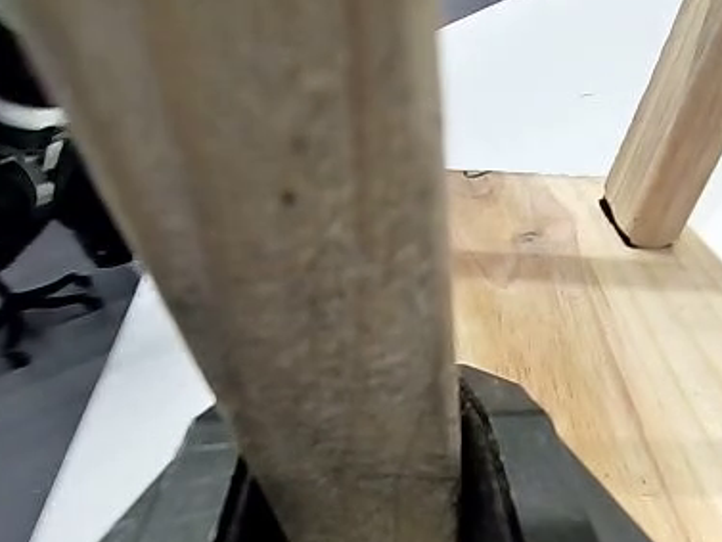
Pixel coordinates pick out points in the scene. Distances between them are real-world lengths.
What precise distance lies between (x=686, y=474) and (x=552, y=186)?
0.550ft

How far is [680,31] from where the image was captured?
0.22 metres

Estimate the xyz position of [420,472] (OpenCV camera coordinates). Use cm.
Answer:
(0.7, 2.3, 6.3)

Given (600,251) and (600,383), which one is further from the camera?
(600,251)

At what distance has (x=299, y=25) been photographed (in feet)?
0.14

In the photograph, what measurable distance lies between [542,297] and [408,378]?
152mm

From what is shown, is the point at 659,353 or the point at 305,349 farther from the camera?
the point at 659,353

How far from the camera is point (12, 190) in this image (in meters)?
0.31

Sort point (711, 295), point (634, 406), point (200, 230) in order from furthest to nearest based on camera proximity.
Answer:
point (711, 295) → point (634, 406) → point (200, 230)

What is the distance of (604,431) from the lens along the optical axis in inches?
5.86

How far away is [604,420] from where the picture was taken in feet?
0.50

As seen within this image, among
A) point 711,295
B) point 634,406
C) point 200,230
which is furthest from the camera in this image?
point 711,295

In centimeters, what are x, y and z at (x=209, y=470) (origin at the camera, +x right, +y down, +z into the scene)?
(-1.7, 2.3, 6.3)

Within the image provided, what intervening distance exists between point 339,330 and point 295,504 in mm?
25

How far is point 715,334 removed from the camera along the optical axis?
7.21 inches

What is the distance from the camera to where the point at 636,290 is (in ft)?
0.68

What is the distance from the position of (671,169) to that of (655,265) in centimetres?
3.5

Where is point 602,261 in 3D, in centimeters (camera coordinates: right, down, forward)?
(9.1, -0.3, 22.4)

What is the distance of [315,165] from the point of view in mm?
47

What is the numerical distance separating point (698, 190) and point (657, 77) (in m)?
0.04

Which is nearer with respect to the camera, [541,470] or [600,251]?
[541,470]

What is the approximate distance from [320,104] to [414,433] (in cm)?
3.4

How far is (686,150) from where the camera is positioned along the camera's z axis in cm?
21.9
